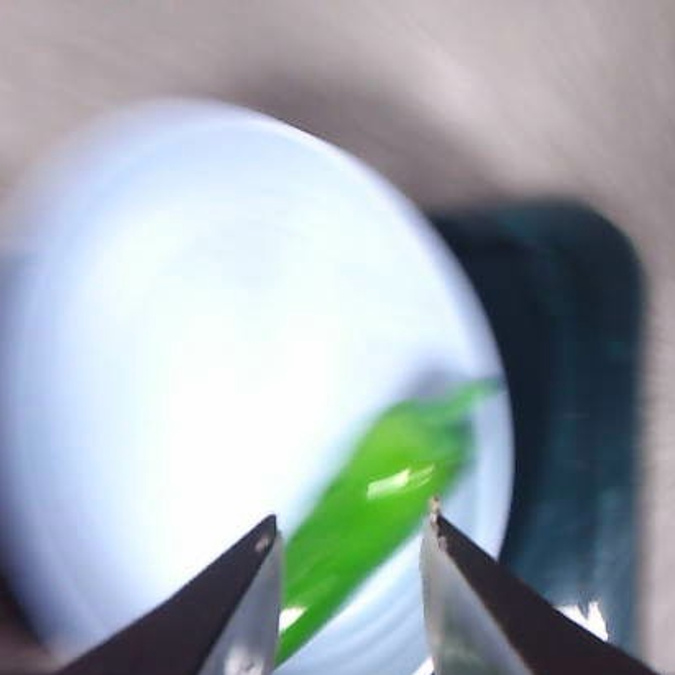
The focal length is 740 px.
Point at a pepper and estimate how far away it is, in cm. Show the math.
Position in the image: (381, 503)
Edge pixels: (332, 481), (404, 541)
Size in pixels = sqrt((404 - 332)**2 + (541 - 481)**2) = 94 px
Real size ~ 2.7 cm
Distance from the camera = focal length * real size / size in pixels = 740 * 2.7 / 94 = 21.3 cm
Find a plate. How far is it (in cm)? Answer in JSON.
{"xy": [176, 360], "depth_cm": 27.0}
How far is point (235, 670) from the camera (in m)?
0.097
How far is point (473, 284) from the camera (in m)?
0.220
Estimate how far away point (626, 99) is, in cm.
19.8
